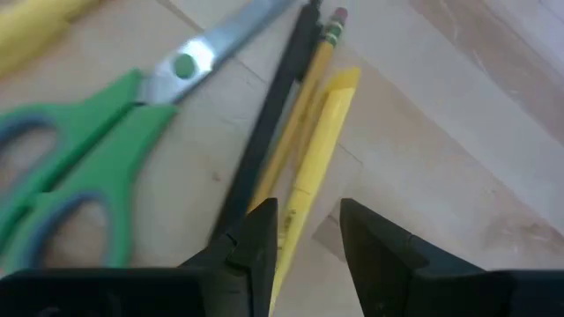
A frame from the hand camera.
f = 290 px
Q: How much more distant from the viewpoint is the surface at column 355, row 198 than the surface at column 254, row 210? A rough figure will do. Don't use digits.
A: Forty-six millimetres
Q: Work out which of the surface at column 164, row 126 and the surface at column 389, row 98 is closer to the camera.
A: The surface at column 164, row 126
Q: How far away from the viewer does the surface at column 212, row 78 sit? A rough figure will do. Don't use digits.
A: One hundred thirty-three millimetres
Q: From the surface at column 355, row 198, how far is the surface at column 212, row 78? A rough figure will do. Don't use digits.
A: Eighty-nine millimetres
Q: please estimate depth for the surface at column 288, row 169
A rough figure will do. Don't use digits.
A: One hundred thirty-three millimetres
Q: Find the distance between the surface at column 295, row 136 and the camera. A rough figure will do. Don't use digits.
A: One hundred thirty-two millimetres
Q: Determine the distance from the surface at column 295, row 136 to the surface at column 254, row 210. A rough figure will do. Don't use digits.
A: Forty-nine millimetres
Q: Any idea how far the surface at column 164, row 126 is from the surface at column 389, row 98? A rough figure will do. Don't use digits.
A: One hundred eleven millimetres
